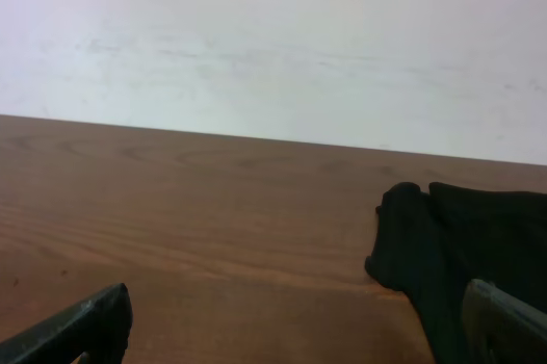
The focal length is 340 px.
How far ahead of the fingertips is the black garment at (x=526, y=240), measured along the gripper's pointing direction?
Around 0.250 metres.
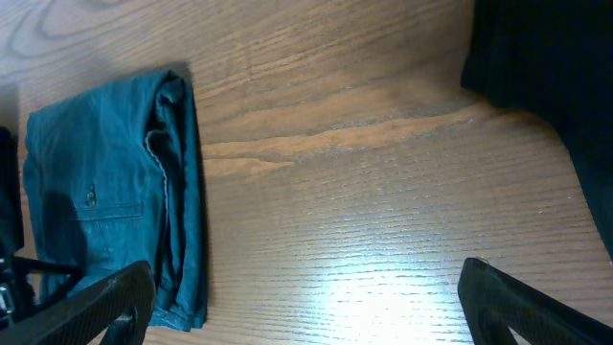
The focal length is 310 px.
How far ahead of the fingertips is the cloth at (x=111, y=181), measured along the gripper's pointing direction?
Around 0.222 metres.
